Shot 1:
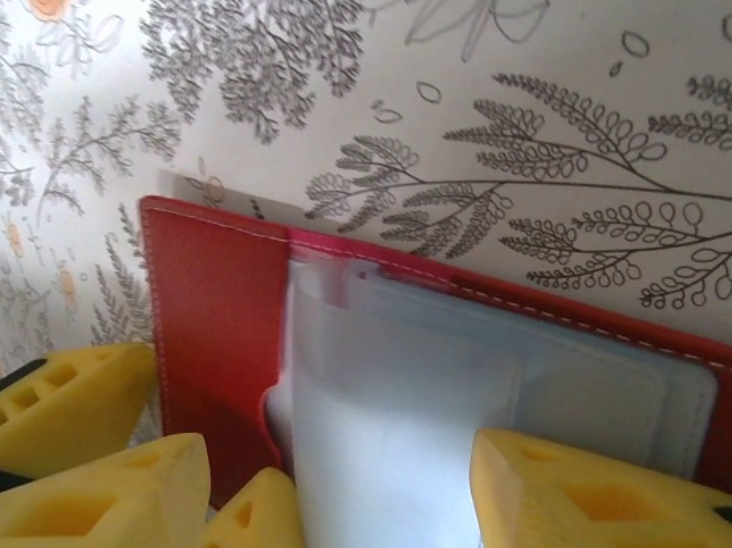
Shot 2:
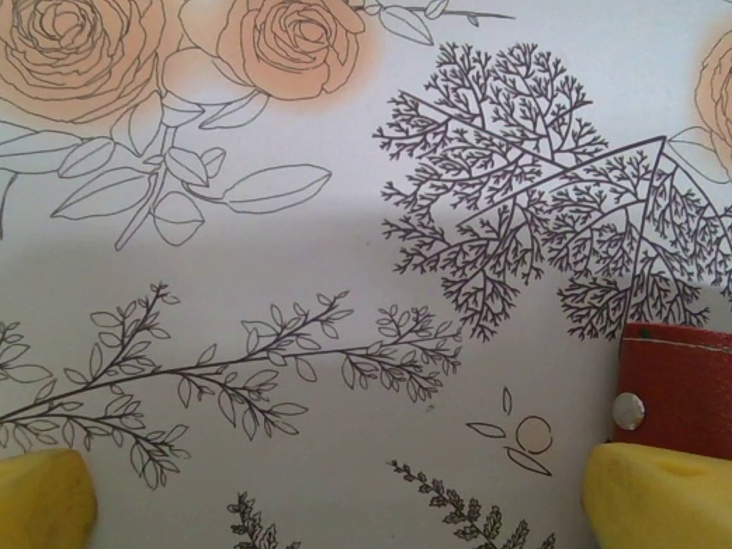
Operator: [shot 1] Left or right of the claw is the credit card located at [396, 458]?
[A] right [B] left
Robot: A
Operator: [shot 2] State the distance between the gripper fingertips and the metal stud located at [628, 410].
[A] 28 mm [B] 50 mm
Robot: B
